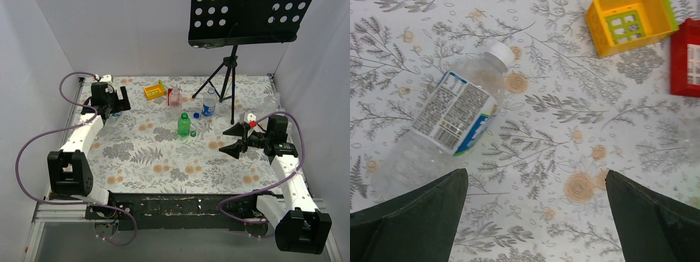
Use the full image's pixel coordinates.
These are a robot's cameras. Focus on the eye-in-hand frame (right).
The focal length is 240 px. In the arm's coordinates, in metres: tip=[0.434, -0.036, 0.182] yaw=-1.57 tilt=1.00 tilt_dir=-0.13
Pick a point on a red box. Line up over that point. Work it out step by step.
Red box: pixel (698, 57)
Going straight down, the gripper lands at: (513, 174)
Offset right in the picture ≈ 0.273 m
Offset up in the picture ≈ 0.177 m
Picture right, in the arm's axes = (cos(yaw), sin(yaw)) = (cos(-1.57), sin(-1.57)) = (0.001, -1.000)
Picture up, in the arm's axes = (-sin(yaw), cos(yaw)) = (1.000, 0.001)
Move = offset right * picture right + offset up * picture up = 0.273 * (0.001, -1.000) + 0.177 * (1.000, 0.001) = (0.177, -0.273) m
New position = tip + move = (0.434, -0.036) + (0.177, -0.273) = (0.611, -0.309) m
Distance to move = sqrt(0.177^2 + (-0.273)^2) = 0.325 m
Lined up before the move (within 0.02 m)? 0.325 >= 0.02, so no
